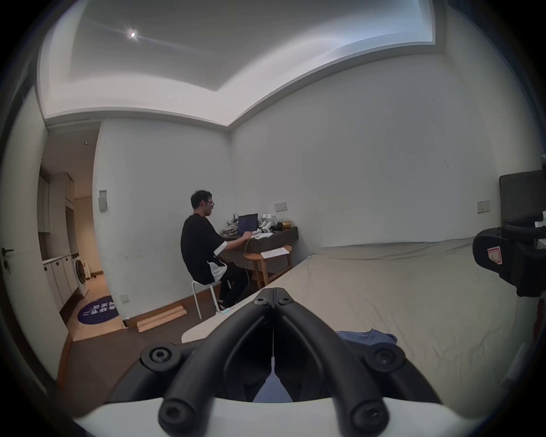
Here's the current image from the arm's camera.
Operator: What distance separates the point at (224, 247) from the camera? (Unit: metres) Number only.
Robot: 1.25
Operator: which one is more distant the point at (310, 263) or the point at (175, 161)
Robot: point at (175, 161)
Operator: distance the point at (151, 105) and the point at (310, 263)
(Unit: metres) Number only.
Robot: 2.63
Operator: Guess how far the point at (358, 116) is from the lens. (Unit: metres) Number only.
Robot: 1.21
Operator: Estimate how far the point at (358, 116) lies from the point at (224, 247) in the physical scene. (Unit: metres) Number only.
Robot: 1.72
